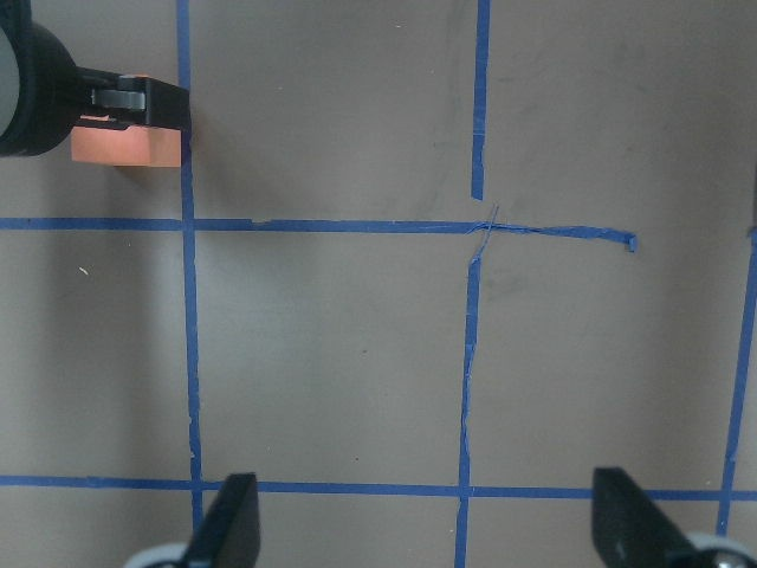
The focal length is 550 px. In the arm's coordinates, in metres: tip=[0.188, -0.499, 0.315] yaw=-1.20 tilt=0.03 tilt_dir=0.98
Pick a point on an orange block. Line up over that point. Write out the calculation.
Orange block: pixel (137, 144)
Spot straight below the gripper: (402, 317)
Error right in the picture ≈ -0.200 m
Error up in the picture ≈ 0.147 m
Picture right, in the arm's axes = (cos(yaw), sin(yaw)) = (cos(-1.20), sin(-1.20)) = (0.362, -0.932)
Picture up, in the arm's axes = (-sin(yaw), cos(yaw)) = (0.932, 0.362)
Move = error right × picture right + error up × picture up = -0.200 × (0.362, -0.932) + 0.147 × (0.932, 0.362) = (0.065, 0.240) m
Target = tip + move = (0.188, -0.499) + (0.065, 0.240) = (0.253, -0.259) m
Length of the move = √(0.065² + 0.240²) = 0.249 m
Lined up before the move (within 0.02 m)? 0.249 ≥ 0.02, so no
